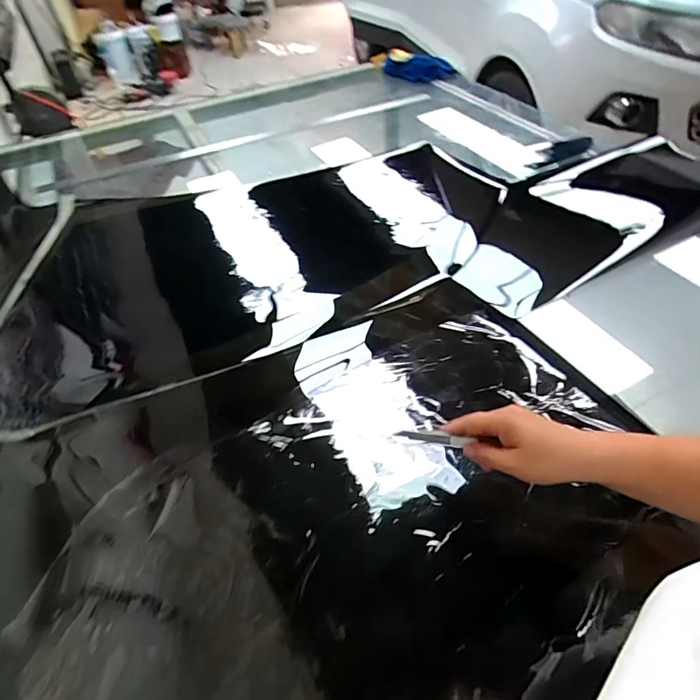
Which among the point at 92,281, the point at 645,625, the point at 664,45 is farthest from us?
the point at 664,45

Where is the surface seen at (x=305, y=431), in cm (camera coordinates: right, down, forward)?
(-5.6, 10.2, 56.9)

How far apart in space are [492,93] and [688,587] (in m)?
1.379

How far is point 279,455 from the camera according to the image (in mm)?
541

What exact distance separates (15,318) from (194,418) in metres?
0.505

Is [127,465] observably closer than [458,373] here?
No

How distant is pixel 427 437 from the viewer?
0.451 m

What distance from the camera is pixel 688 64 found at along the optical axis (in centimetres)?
142.3

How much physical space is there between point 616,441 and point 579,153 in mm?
754

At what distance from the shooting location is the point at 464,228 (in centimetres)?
166.6

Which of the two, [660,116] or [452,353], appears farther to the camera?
[660,116]

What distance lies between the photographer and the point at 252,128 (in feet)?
4.828

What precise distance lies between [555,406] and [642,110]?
1523 mm

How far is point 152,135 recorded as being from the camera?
1334 mm

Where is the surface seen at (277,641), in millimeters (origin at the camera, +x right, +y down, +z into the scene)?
(-67, 269, 419)

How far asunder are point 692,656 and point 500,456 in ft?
0.643

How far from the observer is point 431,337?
0.636 metres

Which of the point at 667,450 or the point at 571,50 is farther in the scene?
the point at 571,50

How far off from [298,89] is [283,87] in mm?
62

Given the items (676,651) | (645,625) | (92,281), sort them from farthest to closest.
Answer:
(92,281) → (645,625) → (676,651)

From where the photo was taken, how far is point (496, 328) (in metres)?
0.646

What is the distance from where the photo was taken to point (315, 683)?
39.9cm

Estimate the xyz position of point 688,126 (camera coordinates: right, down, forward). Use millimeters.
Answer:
(1169, -772, 1566)
